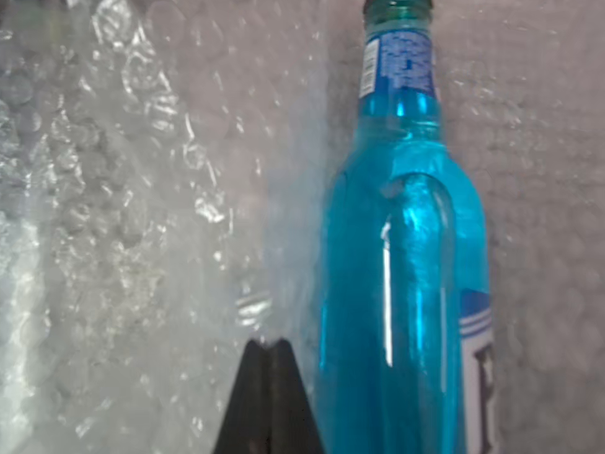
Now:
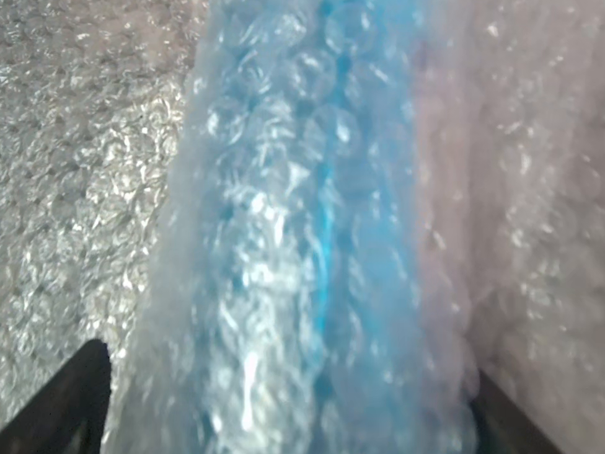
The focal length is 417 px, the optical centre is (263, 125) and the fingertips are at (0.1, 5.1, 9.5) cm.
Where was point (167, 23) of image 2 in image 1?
[244, 181]
